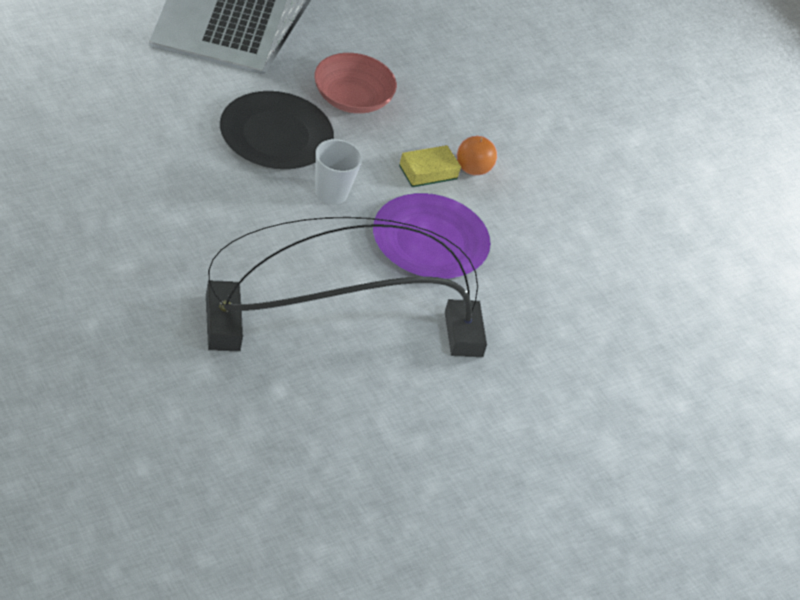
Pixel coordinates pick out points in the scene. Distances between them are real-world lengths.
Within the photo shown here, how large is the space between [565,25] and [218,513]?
1.510 m

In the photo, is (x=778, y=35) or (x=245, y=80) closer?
(x=245, y=80)

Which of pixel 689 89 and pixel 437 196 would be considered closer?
pixel 437 196

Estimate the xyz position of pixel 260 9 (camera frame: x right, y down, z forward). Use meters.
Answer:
(-0.280, -0.583, 4.311)

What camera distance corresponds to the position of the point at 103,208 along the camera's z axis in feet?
12.702

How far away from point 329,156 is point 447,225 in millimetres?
254

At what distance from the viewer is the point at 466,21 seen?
174.05 inches

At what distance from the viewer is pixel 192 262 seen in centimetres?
381.9

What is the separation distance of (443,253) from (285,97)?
0.475 meters

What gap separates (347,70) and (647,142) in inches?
24.05

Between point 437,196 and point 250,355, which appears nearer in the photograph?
point 250,355

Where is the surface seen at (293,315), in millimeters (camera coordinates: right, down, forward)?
(-187, 27, 3773)

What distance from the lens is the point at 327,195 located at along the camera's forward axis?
13.001 ft

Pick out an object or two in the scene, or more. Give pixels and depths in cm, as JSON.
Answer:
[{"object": "bowl", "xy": [355, 82], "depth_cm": 422.2}, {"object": "sponge", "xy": [429, 166], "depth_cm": 404.7}]

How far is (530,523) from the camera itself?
354.7 centimetres

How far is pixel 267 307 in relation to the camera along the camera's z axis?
3600mm

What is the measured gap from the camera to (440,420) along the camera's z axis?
12.028 ft

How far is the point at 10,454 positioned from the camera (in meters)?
3.457
